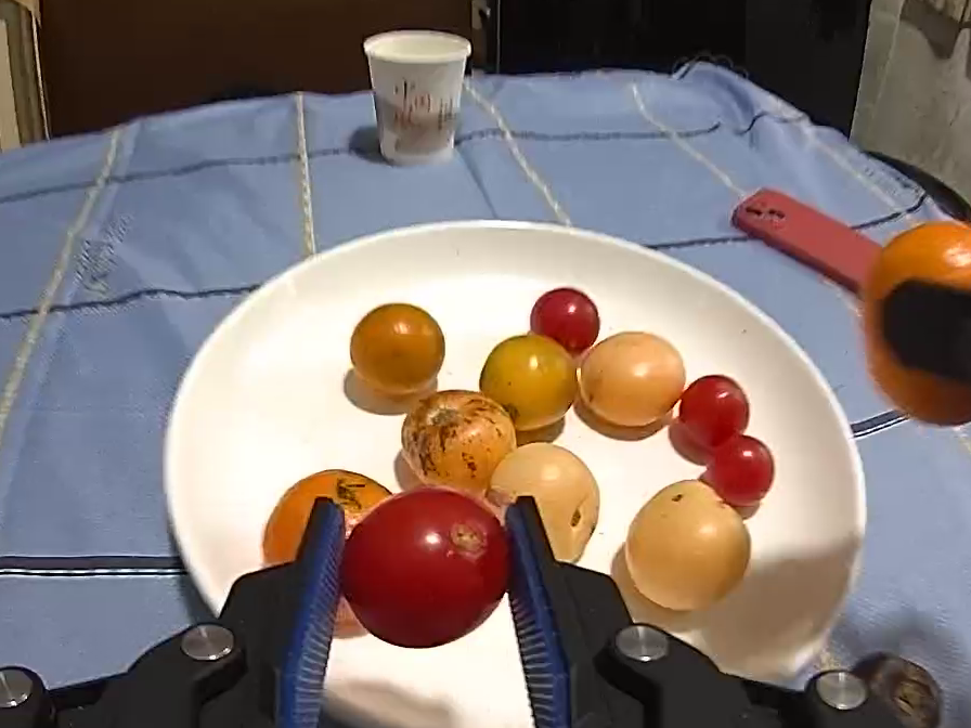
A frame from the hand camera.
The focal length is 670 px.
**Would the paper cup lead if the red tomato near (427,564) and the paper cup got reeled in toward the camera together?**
No.

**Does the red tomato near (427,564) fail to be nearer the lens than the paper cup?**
No.

